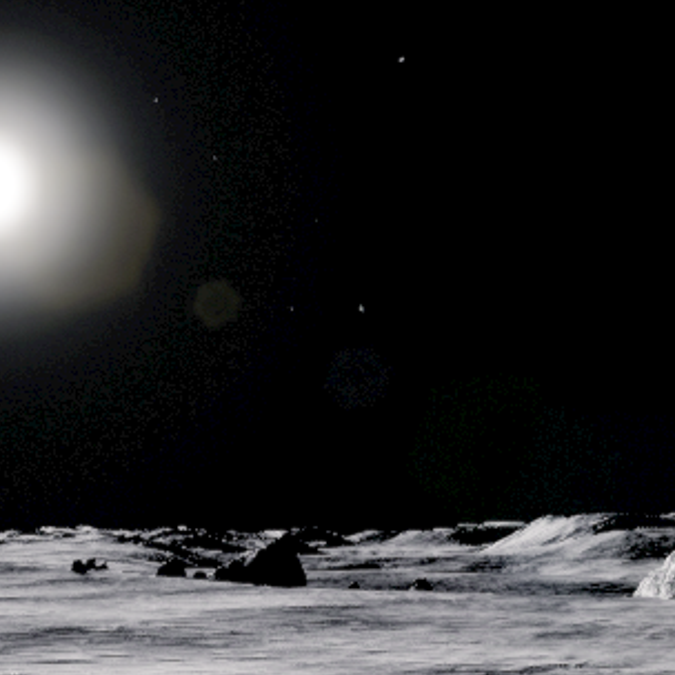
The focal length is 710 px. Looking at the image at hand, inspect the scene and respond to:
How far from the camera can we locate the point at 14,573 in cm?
7532

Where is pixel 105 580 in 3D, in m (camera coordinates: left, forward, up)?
(24.28, 71.24, -25.60)

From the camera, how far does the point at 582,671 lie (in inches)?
935

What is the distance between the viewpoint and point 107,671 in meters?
22.2

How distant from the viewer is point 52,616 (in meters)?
39.7

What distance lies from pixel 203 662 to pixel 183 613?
1930 cm

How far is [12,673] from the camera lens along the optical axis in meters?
21.6

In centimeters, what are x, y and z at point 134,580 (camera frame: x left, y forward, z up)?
(2140, 7182, -2570)

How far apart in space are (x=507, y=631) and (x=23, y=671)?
78.8 ft

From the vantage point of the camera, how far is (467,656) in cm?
2735

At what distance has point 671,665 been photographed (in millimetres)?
25775

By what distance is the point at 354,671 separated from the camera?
2282 cm

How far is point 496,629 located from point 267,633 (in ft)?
39.9

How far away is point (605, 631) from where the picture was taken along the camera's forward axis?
123ft

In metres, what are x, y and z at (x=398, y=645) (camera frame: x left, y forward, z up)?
(-2.41, 30.58, -13.33)

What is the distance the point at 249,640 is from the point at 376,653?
6.69 meters
